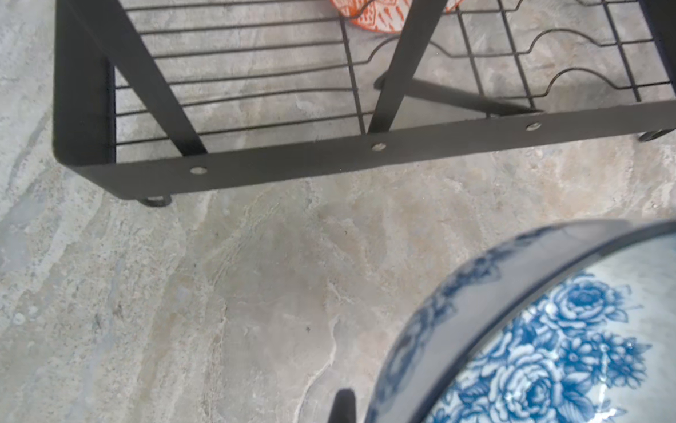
Input: Tell me the distance from the camera to the spot at (389, 299).
A: 0.148 meters B: 0.425 meters C: 0.251 meters D: 0.088 meters
Output: C
Input: Tell me the distance from the camera to the spot at (279, 401).
A: 0.234 meters B: 0.407 meters
Output: A
Input: Tell me the distance from the camera to the spot at (16, 365).
A: 0.231 meters B: 1.125 meters C: 0.664 meters D: 0.392 meters
Output: A
Input: Tell me the distance from the camera to the blue-white floral bowl at (630, 373).
A: 0.234 meters B: 0.113 meters
Output: B
Input: Tell me the distance from the camera to the spot at (523, 198).
A: 0.272 meters B: 0.539 meters
Output: A
Input: Tell me the distance from the camera to the spot at (290, 340).
A: 0.118 meters B: 0.242 meters
Output: B
